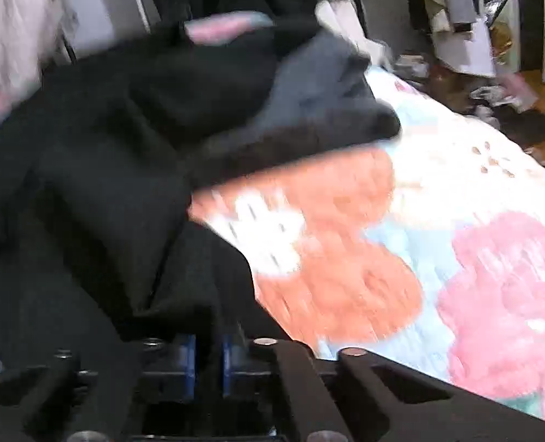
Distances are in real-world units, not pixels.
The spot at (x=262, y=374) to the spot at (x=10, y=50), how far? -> About 48.5 inches
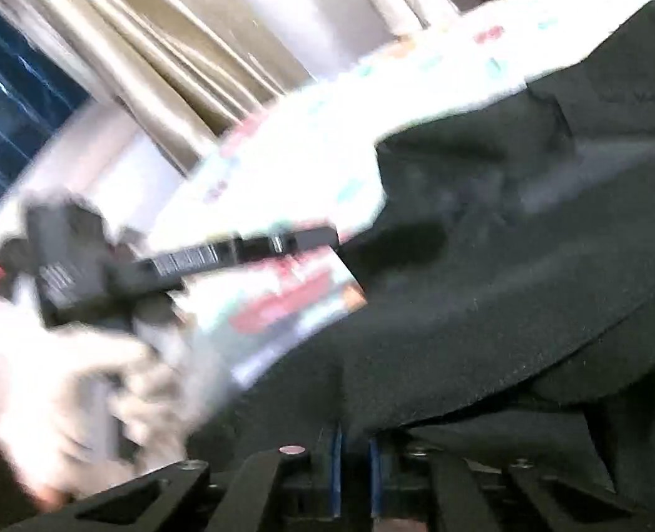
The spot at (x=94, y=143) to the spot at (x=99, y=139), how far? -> About 0.9 inches
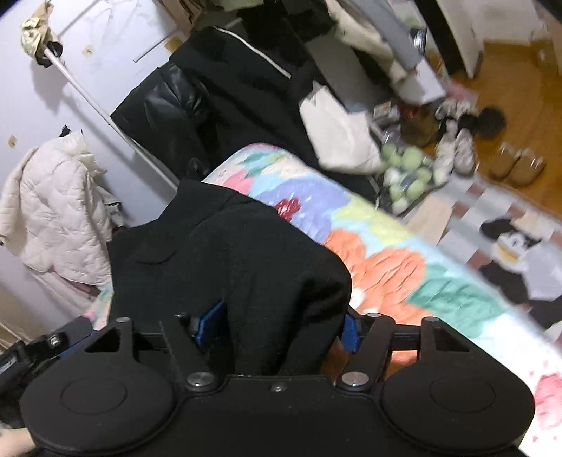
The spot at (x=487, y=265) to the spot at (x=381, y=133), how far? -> About 24.2 inches
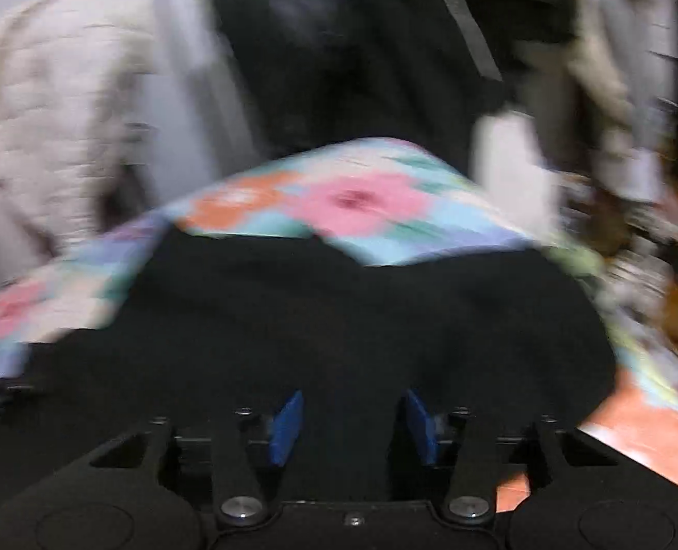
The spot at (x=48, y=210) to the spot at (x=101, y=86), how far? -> About 12.0 inches
